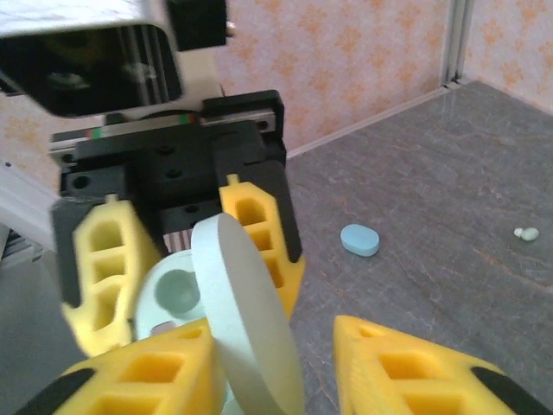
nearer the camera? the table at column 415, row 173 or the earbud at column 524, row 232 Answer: earbud
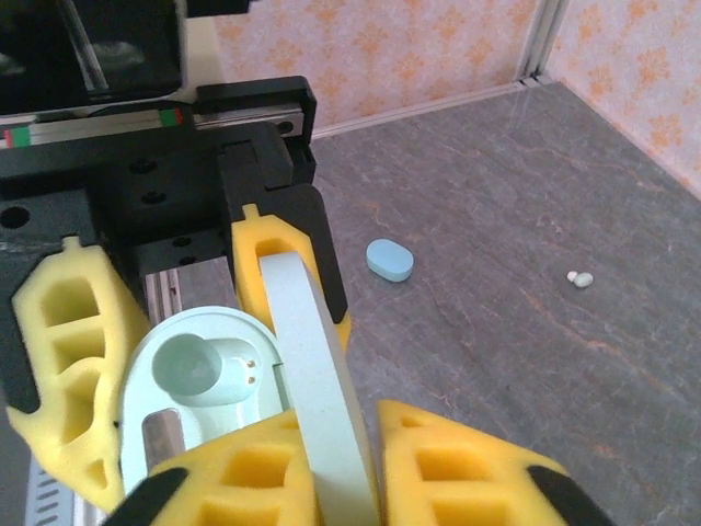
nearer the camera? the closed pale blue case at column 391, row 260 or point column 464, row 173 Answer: closed pale blue case at column 391, row 260
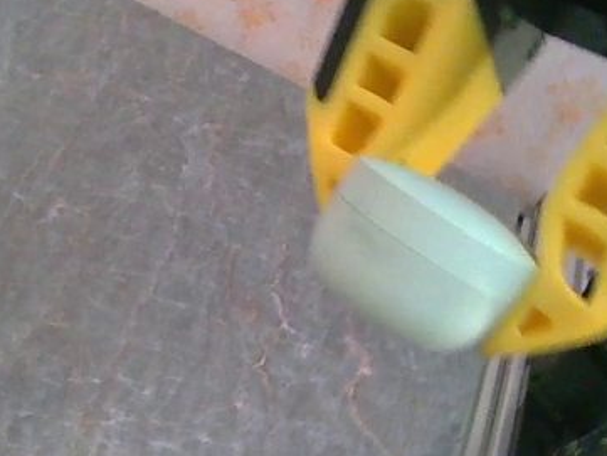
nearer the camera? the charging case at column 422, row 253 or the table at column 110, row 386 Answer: charging case
